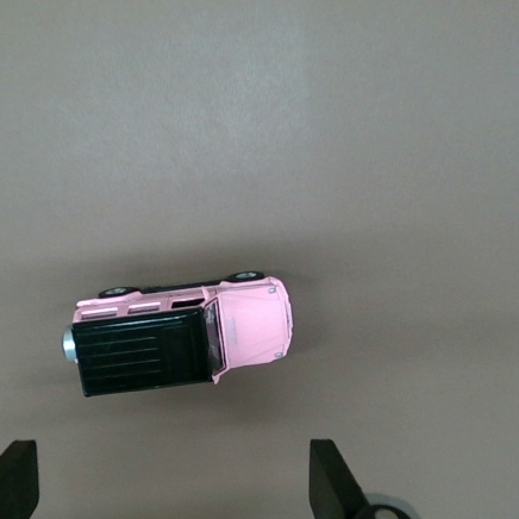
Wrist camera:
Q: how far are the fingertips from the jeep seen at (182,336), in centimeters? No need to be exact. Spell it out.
Nine centimetres.
